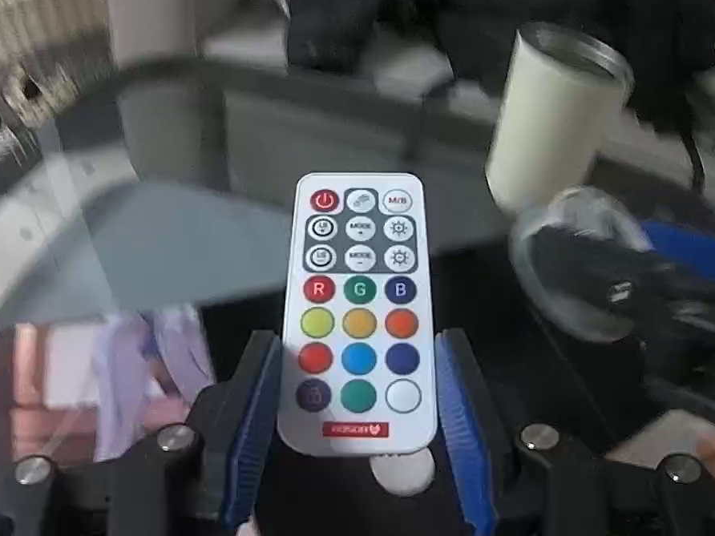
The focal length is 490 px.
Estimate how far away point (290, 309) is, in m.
0.129
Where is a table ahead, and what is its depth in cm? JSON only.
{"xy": [155, 191], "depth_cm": 34.7}
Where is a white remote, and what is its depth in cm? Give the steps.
Location: (360, 311)
Opposite edges: (284, 314), (431, 314)
Apparent span = 431 - 284 = 147 px
True span ≈ 3.9 cm
Depth = focal length * true span / apparent span = 490 * 3.9 / 147 = 13.0 cm
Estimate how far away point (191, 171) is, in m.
0.370
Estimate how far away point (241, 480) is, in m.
0.075
